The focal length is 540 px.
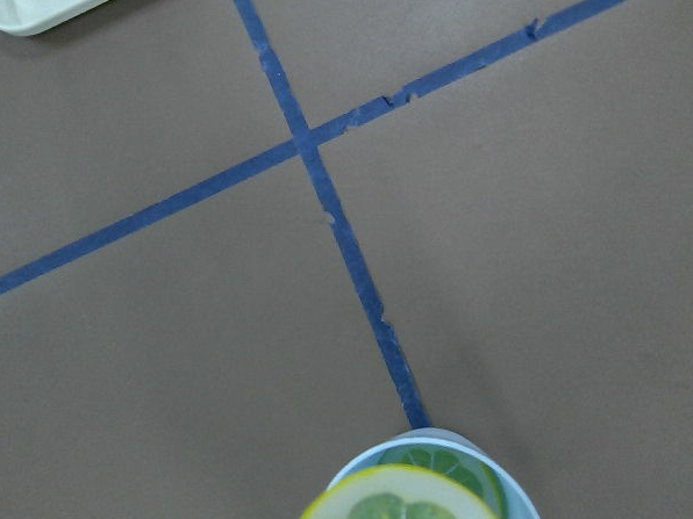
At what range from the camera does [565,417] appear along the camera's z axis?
0.244 metres

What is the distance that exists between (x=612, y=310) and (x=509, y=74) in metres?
0.126

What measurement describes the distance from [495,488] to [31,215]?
284mm

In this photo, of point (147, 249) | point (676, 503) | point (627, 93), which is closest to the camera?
point (676, 503)

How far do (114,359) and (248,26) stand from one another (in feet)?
0.647

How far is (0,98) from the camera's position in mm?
325

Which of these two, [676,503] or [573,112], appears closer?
[676,503]

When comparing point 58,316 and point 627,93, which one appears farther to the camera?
point 58,316

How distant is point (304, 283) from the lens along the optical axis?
27.5 cm

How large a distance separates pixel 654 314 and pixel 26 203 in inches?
13.27

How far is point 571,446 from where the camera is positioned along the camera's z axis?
24.2 cm

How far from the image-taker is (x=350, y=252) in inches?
10.74

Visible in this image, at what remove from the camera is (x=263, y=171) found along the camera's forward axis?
28.7 centimetres

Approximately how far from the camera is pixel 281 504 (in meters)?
0.262

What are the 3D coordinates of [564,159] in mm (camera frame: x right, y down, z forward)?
(106, -48, 260)

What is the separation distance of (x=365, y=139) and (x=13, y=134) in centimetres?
21.1

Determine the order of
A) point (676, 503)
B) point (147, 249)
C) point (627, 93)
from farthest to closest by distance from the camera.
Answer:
point (147, 249) > point (627, 93) > point (676, 503)

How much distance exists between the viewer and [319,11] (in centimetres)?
29.5

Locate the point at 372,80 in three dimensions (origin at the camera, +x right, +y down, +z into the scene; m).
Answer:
(0.014, -0.094, 0.283)

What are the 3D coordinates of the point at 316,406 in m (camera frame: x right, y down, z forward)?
(-0.015, 0.073, 0.266)

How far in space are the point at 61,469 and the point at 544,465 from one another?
0.247 meters

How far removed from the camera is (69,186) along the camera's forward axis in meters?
0.308
